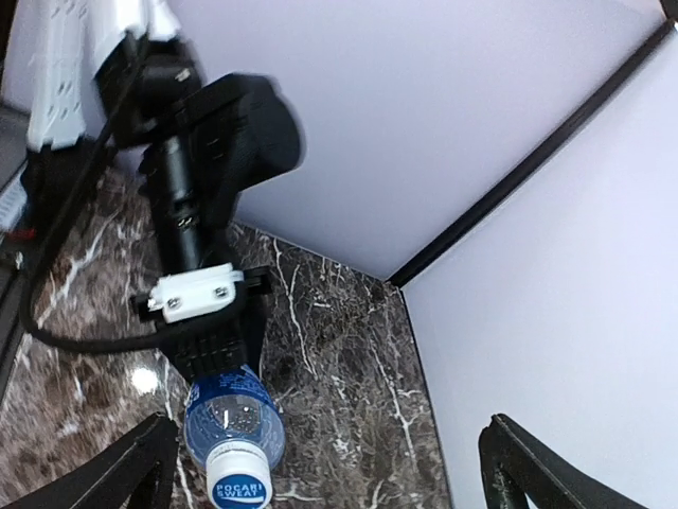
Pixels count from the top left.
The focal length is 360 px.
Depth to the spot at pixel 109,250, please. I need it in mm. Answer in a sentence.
From where the picture was taken, the spot at pixel 109,250 is about 461 millimeters away.
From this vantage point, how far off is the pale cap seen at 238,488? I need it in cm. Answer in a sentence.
The depth of the pale cap seen at 238,488 is 13.6 centimeters.
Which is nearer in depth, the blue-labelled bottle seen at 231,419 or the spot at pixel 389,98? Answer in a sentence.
Looking at the blue-labelled bottle seen at 231,419 and the spot at pixel 389,98, what sits nearer the lens is the blue-labelled bottle seen at 231,419.
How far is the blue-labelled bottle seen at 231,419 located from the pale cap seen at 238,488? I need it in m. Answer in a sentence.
The blue-labelled bottle seen at 231,419 and the pale cap seen at 238,488 sit about 0.040 meters from each other.
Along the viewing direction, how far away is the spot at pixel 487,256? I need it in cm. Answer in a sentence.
Relative to the camera, the spot at pixel 487,256 sits at a depth of 73.9 centimeters.
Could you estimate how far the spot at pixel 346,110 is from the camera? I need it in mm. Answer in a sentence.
Seen from the camera, the spot at pixel 346,110 lies at a depth of 590 millimeters.
